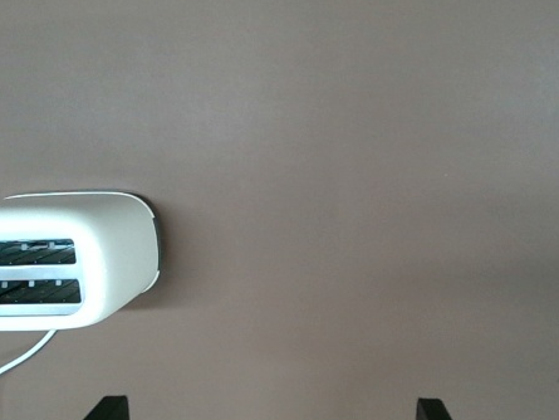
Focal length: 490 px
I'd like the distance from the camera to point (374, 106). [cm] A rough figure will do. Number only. 60
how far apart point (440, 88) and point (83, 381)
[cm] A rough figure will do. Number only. 62
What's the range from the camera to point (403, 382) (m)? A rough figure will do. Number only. 0.64
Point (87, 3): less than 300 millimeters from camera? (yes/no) no
